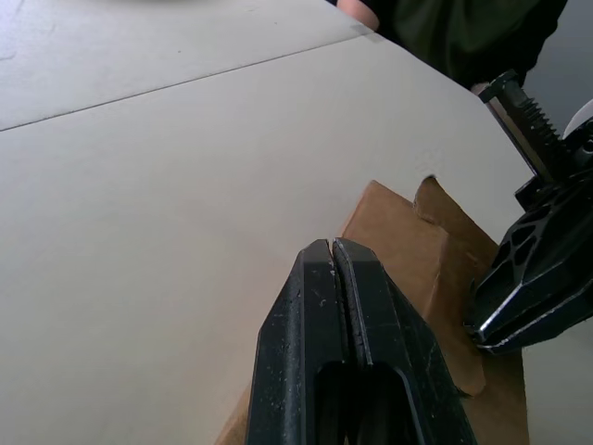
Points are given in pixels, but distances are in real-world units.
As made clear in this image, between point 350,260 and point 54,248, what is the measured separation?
127 mm

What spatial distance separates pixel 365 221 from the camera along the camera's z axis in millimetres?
124

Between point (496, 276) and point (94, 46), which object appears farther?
point (94, 46)

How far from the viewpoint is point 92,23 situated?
10.75 inches

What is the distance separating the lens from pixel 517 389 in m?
0.10

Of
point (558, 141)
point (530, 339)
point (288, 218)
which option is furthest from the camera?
point (288, 218)

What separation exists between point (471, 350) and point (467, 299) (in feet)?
0.05

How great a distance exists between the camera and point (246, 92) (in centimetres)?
28.7

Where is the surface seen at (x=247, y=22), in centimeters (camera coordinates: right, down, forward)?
(-5.3, -21.2, 39.1)

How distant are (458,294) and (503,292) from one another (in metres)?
0.01

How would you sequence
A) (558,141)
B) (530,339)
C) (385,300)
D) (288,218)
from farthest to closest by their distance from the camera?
(288,218)
(558,141)
(530,339)
(385,300)

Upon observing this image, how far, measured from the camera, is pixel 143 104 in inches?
9.08

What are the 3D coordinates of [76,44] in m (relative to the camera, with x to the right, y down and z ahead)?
(-0.151, -0.121, 0.248)

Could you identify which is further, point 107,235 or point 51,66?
point 51,66

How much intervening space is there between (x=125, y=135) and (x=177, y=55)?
0.12 meters

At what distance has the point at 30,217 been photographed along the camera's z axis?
15.0 cm

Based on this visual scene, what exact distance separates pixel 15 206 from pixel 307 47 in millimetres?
343

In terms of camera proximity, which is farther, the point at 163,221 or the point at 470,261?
the point at 163,221

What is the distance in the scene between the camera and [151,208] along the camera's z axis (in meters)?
0.18

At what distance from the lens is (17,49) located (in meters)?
0.22

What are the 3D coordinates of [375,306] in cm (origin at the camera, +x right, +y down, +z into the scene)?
(1.4, 1.6, 6.6)

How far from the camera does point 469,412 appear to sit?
0.285ft
